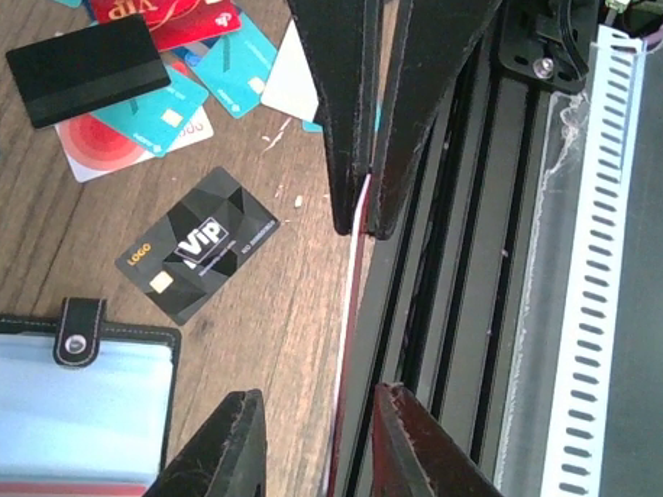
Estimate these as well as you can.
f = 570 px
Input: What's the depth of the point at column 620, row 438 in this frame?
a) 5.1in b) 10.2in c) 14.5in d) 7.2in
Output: c) 14.5in
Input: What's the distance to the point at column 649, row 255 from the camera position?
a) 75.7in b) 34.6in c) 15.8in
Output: c) 15.8in
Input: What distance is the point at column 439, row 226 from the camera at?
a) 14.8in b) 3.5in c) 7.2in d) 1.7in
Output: a) 14.8in
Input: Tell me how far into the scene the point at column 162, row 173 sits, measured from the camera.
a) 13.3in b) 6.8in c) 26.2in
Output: a) 13.3in
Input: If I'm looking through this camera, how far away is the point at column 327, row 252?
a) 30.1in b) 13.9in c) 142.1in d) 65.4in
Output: b) 13.9in
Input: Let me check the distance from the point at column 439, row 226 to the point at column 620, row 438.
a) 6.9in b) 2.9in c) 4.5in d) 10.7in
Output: a) 6.9in
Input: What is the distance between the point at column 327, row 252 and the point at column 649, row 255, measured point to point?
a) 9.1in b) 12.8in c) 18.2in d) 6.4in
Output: a) 9.1in
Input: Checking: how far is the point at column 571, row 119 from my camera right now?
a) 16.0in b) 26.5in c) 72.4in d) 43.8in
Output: a) 16.0in
